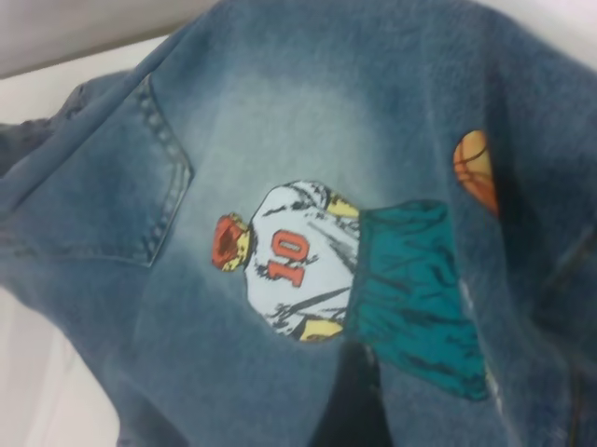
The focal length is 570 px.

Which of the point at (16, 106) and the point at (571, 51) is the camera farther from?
The point at (16, 106)
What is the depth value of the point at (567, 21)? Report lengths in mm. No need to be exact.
230 millimeters
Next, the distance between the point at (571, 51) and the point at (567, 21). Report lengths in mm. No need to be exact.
13 millimeters
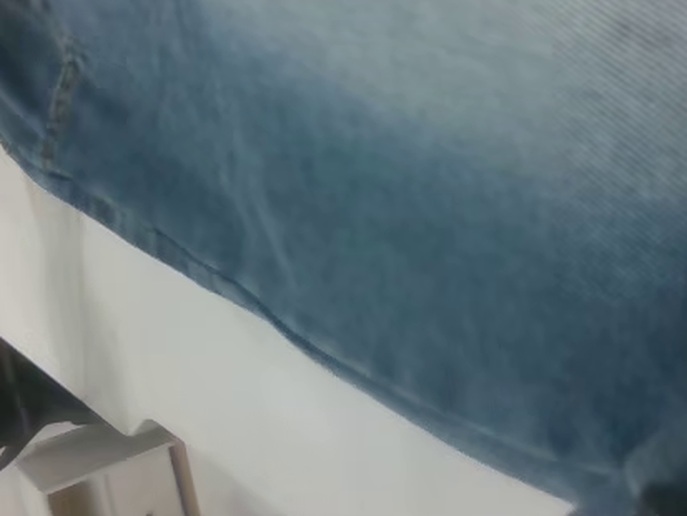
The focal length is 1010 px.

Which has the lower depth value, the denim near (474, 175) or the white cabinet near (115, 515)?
The denim
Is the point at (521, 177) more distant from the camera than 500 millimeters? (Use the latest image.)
No
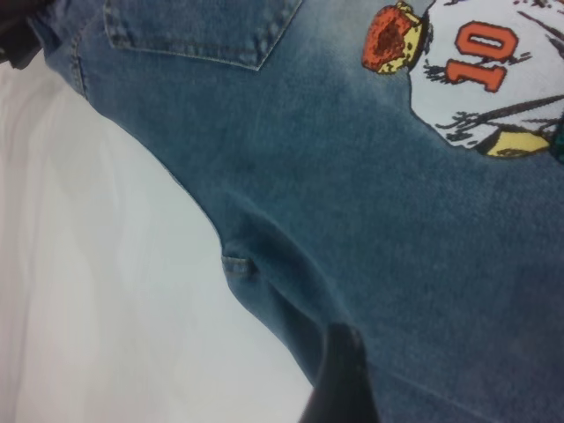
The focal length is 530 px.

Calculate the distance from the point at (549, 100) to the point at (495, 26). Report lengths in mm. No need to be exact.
29 millimeters
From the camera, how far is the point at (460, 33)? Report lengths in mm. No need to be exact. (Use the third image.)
175 millimeters
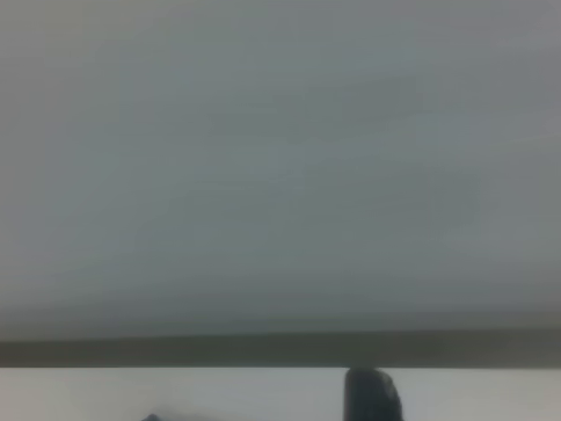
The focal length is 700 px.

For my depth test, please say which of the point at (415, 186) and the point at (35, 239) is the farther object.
The point at (35, 239)
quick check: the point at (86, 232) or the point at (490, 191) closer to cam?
The point at (490, 191)
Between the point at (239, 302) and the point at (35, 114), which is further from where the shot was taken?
The point at (239, 302)
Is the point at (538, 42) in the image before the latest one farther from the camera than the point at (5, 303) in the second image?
No
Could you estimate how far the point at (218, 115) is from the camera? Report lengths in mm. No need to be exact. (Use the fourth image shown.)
540 millimeters
